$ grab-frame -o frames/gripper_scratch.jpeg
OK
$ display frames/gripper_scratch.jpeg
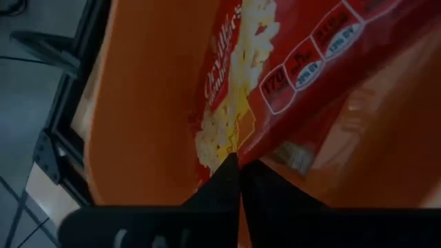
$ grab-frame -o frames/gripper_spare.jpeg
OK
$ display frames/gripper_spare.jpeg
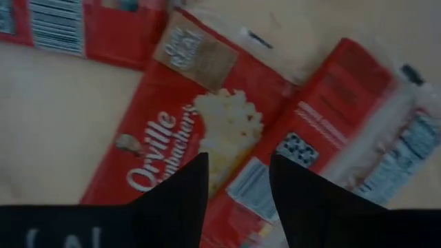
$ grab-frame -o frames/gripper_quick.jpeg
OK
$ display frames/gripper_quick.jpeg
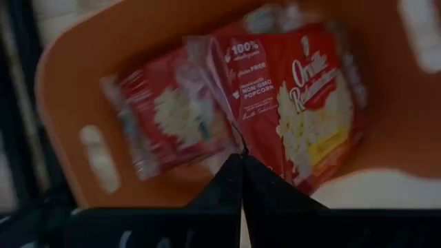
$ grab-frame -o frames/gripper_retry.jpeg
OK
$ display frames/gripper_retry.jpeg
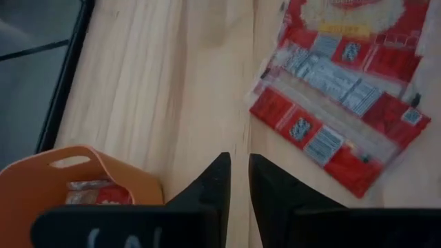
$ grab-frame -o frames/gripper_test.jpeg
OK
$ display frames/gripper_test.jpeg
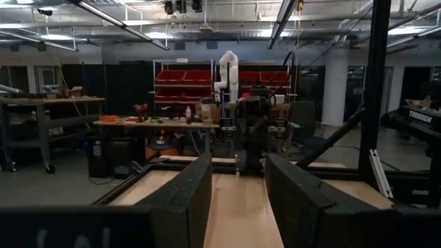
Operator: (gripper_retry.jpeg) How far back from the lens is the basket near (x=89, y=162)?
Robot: 27.3 cm
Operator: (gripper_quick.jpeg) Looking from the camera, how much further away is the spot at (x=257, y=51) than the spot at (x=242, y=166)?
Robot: 9.5 cm
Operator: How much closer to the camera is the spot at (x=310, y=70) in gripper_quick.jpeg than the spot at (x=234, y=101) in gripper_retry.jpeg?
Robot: 13.4 cm
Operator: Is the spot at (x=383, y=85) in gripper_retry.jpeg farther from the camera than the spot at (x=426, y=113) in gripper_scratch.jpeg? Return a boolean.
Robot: True
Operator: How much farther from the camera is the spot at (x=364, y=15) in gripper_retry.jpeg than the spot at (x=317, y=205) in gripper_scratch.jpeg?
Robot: 21.9 cm
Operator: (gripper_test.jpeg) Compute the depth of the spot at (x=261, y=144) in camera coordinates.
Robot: 76.2 cm
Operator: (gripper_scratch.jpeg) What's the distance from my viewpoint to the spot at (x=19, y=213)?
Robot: 191.6 cm
